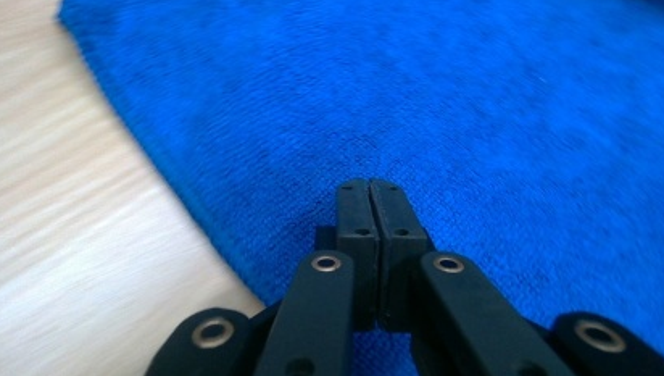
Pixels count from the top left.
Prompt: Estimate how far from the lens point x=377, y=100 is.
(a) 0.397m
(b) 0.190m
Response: (b) 0.190m

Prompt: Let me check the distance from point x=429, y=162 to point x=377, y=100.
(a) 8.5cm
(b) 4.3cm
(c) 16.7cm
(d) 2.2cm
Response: (b) 4.3cm

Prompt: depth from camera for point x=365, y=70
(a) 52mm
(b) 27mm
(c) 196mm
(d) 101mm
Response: (c) 196mm

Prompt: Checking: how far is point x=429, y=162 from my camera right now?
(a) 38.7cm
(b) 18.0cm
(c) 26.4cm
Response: (b) 18.0cm

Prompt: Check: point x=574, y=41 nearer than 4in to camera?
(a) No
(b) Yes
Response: (a) No

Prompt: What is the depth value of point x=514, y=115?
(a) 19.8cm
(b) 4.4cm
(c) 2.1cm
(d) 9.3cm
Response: (a) 19.8cm

